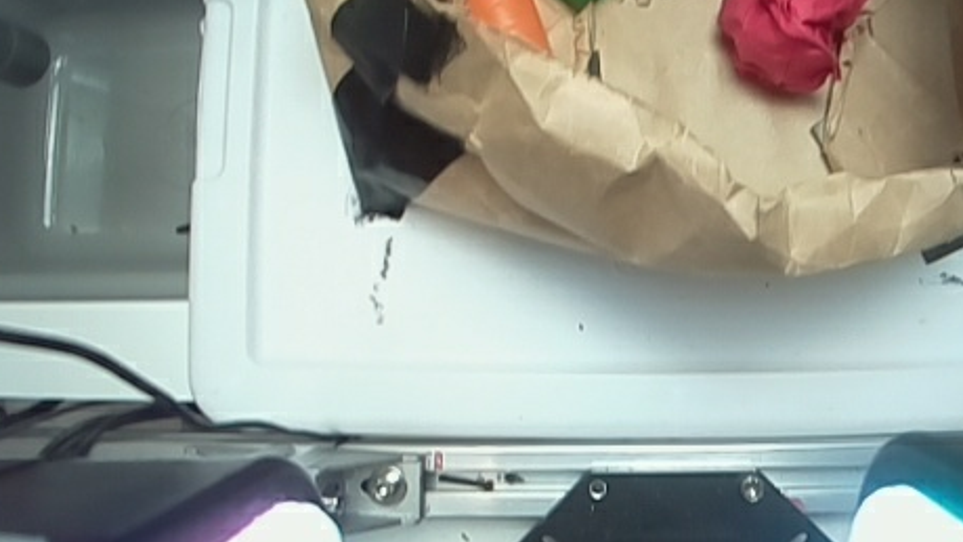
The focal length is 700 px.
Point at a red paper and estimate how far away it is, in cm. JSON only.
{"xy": [794, 22], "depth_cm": 26.3}
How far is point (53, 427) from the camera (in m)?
0.317
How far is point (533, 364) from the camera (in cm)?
29.0
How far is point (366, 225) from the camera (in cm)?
29.7
